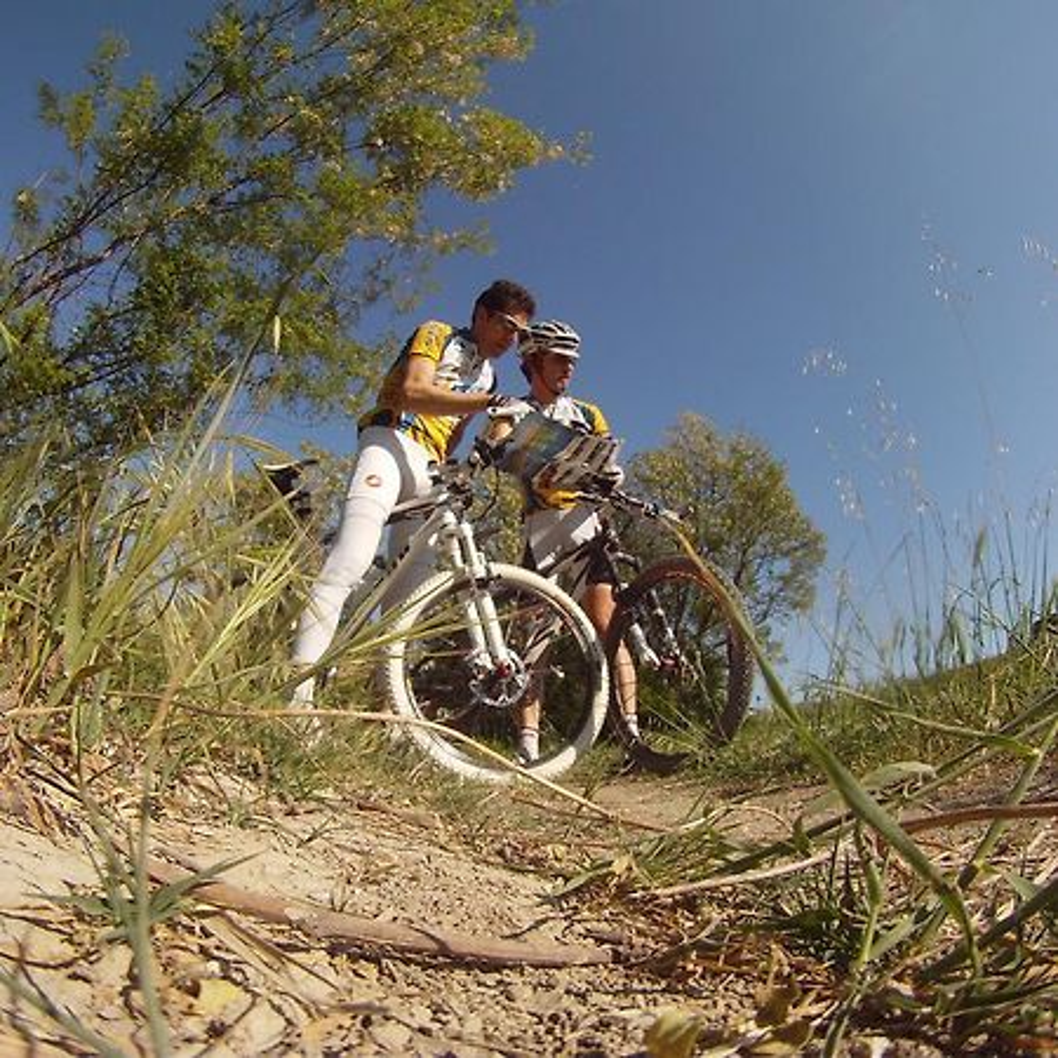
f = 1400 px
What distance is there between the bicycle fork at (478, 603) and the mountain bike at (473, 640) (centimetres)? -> Approximately 15 cm
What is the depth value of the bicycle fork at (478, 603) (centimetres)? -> Approximately 445 cm
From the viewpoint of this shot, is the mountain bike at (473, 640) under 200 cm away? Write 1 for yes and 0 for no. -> 0
